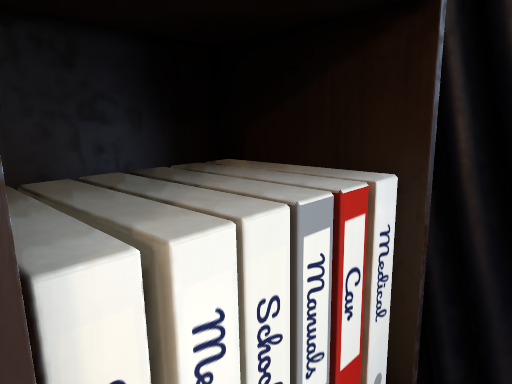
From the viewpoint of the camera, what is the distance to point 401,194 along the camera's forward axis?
0.427m

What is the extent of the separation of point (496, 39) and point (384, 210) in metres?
0.276

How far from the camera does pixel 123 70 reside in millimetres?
503

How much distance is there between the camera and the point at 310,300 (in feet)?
0.970

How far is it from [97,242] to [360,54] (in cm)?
37.2

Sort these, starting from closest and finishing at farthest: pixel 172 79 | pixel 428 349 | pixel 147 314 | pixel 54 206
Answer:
pixel 147 314, pixel 54 206, pixel 172 79, pixel 428 349

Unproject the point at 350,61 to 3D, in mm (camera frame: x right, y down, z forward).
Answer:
(114, -157, 446)

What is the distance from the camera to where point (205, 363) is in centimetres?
21.6

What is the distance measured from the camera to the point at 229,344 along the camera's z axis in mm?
229

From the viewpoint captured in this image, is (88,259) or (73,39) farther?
(73,39)

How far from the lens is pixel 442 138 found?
515 mm

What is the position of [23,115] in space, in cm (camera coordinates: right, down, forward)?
(-26.8, -8.8, 42.6)

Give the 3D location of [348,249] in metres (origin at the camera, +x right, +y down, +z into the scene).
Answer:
(0.082, 0.051, 0.328)

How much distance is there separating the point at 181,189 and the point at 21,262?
0.168m

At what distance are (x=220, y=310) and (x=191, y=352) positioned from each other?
2.8 cm

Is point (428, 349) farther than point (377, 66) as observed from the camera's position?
Yes

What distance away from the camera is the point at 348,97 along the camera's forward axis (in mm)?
455

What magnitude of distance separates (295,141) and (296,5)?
0.590 ft

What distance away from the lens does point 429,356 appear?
1.975ft

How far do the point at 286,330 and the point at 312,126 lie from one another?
298mm

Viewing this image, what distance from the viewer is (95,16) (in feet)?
1.400

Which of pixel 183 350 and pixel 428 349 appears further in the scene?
pixel 428 349

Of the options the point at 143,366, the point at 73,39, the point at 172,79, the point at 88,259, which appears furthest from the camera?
the point at 172,79
